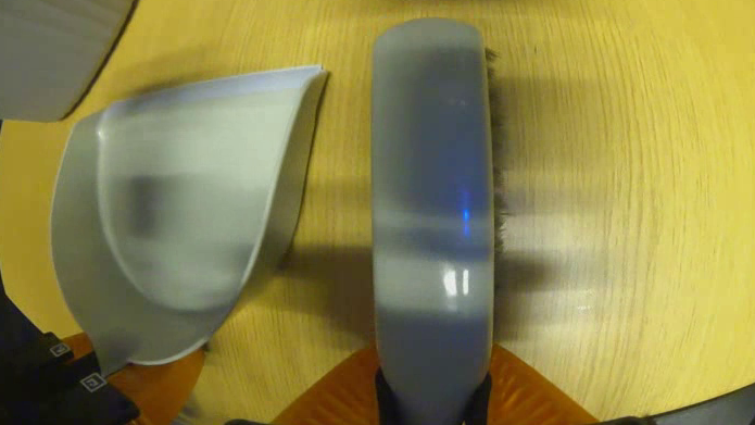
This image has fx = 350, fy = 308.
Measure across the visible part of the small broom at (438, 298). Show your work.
Real size: about 3.5 cm
Edges: (374, 298), (493, 298)
Apparent size = 493 - 374 = 119 px
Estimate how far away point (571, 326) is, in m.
0.136
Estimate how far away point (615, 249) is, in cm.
13.2
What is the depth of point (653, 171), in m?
0.127
